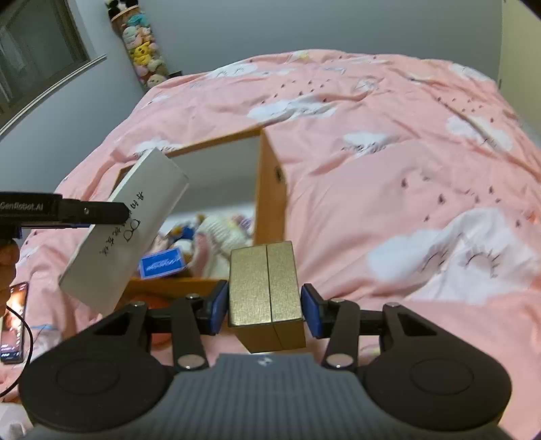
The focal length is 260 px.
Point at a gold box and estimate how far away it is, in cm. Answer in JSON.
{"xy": [265, 315], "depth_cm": 11.2}
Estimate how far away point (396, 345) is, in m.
0.060
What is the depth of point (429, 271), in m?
0.207
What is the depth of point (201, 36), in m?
1.560
